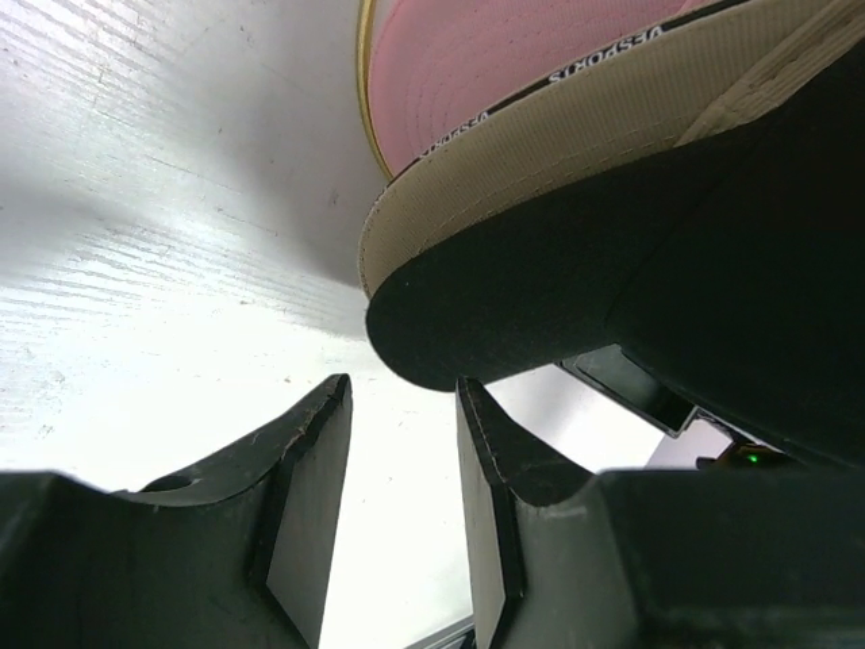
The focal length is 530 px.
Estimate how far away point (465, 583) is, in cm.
51.9
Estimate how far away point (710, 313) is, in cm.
11.5
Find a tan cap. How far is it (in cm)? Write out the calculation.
Pixel: (581, 135)
Edge pixels: (576, 62), (623, 164)
Apparent size = sqrt((623 - 576)**2 + (164 - 62)**2) = 112 px
Physical size ~ 2.2 cm
Distance = focal length * physical size / apparent size = 530 * 2.2 / 112 = 10.4 cm
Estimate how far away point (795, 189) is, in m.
0.093
